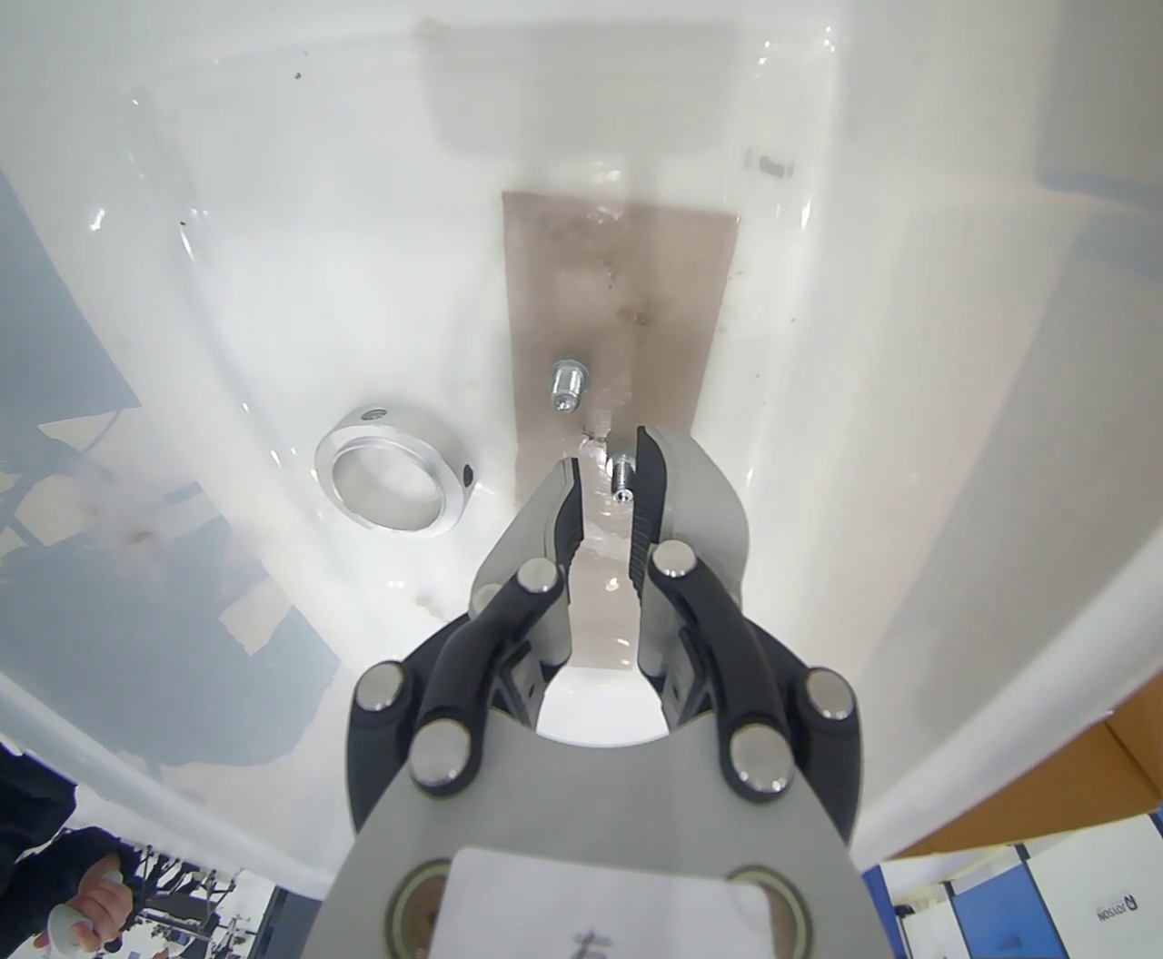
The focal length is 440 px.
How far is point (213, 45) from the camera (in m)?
0.085
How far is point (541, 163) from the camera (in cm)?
10.2
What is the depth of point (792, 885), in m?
0.047
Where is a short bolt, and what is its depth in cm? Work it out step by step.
Pixel: (565, 384)
Opposite edges: (570, 358), (570, 412)
Apparent span = 412 - 358 = 54 px
Physical span ≈ 1.7 cm
Distance from the camera = focal length × physical span / apparent span = 440 × 1.7 / 54 = 13.9 cm
